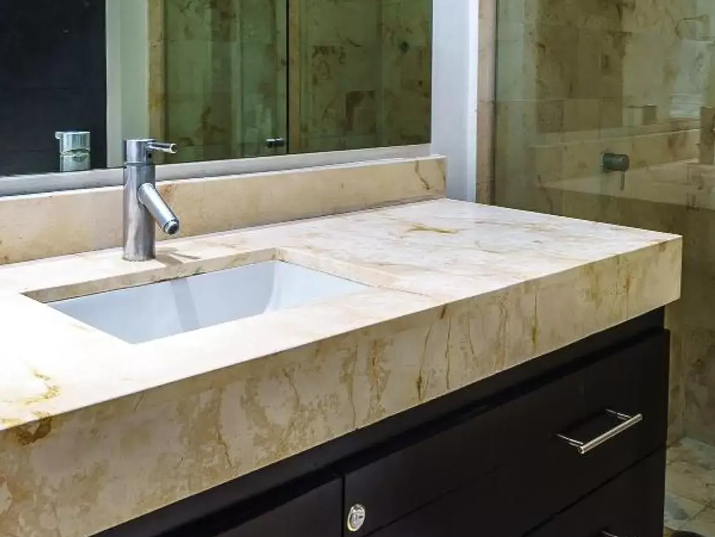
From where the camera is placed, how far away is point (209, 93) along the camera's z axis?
1664mm

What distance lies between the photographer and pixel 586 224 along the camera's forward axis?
5.71 ft

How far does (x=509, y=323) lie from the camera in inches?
48.4

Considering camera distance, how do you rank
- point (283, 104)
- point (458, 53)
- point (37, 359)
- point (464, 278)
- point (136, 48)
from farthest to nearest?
point (458, 53) > point (283, 104) > point (136, 48) > point (464, 278) > point (37, 359)

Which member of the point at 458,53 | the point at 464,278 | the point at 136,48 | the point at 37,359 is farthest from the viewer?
the point at 458,53

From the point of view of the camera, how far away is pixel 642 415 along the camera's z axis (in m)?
1.54

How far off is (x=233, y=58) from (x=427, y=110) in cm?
61

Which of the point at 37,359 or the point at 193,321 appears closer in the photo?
the point at 37,359

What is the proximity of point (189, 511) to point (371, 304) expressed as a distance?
1.11 ft

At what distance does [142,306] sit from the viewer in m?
1.37

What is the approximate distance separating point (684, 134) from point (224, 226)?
1295 millimetres

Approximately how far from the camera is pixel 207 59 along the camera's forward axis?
1.64m

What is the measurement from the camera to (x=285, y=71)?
6.00 feet

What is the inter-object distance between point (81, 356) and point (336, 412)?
0.88 feet

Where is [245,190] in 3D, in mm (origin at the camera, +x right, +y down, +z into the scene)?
(-202, -145, 1698)

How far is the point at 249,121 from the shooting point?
5.77ft

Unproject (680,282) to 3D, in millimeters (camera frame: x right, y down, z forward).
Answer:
(587, 24, 1648)

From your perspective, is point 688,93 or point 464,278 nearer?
point 464,278

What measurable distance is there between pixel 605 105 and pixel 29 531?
191 centimetres

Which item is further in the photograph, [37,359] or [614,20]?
[614,20]

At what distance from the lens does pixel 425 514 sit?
1152 mm

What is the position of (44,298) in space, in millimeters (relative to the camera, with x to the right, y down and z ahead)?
(-409, 38, 1246)

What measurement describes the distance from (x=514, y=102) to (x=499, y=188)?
0.22 metres
